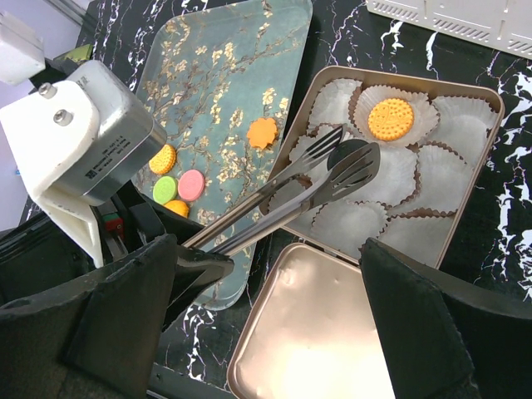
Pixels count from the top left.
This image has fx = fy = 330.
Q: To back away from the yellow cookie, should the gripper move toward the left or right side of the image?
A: Left
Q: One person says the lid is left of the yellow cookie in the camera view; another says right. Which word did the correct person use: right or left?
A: Left
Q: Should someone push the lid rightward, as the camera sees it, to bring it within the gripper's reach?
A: No
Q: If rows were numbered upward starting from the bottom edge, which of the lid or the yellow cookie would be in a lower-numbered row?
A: The lid
